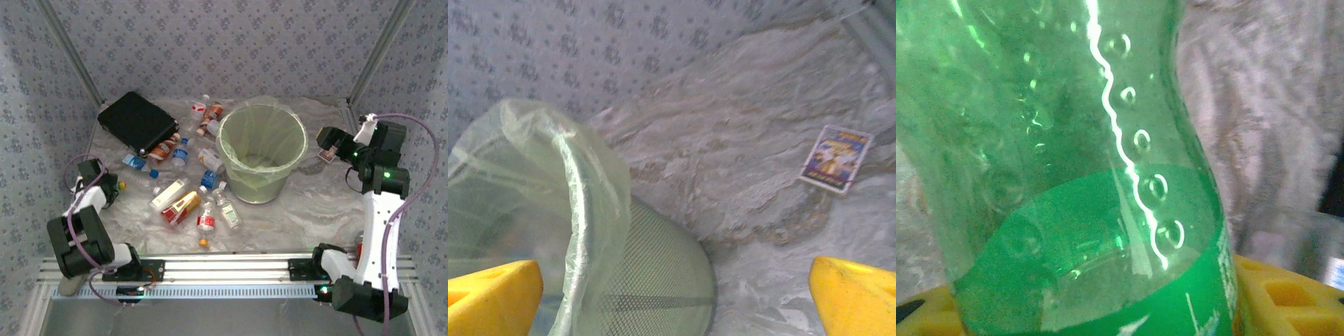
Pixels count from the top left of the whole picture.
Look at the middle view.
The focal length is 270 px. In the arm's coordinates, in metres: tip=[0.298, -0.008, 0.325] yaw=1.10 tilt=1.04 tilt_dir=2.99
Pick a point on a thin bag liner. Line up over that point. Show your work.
Thin bag liner: at (581, 182)
Where the gripper would land: (793, 306)
Gap right in the image ≈ -0.079 m
Gap up in the image ≈ 0.064 m
Image right, in the arm's axes = (cos(yaw), sin(yaw)) = (cos(1.10), sin(1.10)) = (0.454, 0.891)
Image up, in the arm's axes = (-sin(yaw), cos(yaw)) = (-0.891, 0.454)
Move = gap right × image right + gap up × image up = -0.079 × (0.454, 0.891) + 0.064 × (-0.891, 0.454) = (-0.093, -0.041) m
Target = tip + move = (0.298, -0.008) + (-0.093, -0.041) = (0.205, -0.049) m
Length of the move = √((-0.093)² + (-0.041)²) = 0.102 m
Lined up already (within 0.02 m)? 0.102 ≥ 0.02, so no
